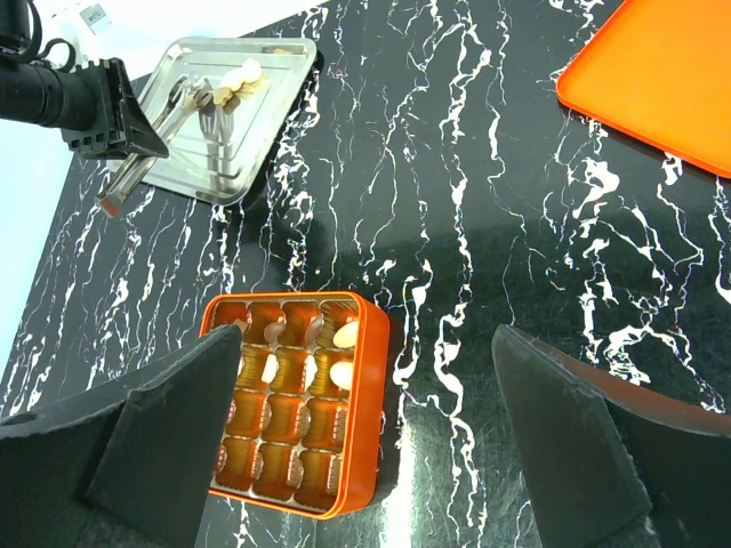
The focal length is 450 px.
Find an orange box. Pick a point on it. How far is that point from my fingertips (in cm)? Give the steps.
Where the fingertips would meet: pixel (364, 337), depth: about 14.9 cm
Orange box: pixel (300, 440), depth: about 40.0 cm
Ahead = object depth - fingertip depth = 40.0 - 14.9 = 25.1 cm
Right of the fingertips: about -6.0 cm
Down from the fingertips: about 12.5 cm
Straight-line distance = sqrt(ahead^2 + right^2 + down^2) = sqrt(25.1^2 + (-6.0)^2 + 12.5^2) = 28.7 cm
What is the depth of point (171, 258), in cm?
59.9
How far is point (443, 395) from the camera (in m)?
0.385
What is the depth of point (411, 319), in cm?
42.0
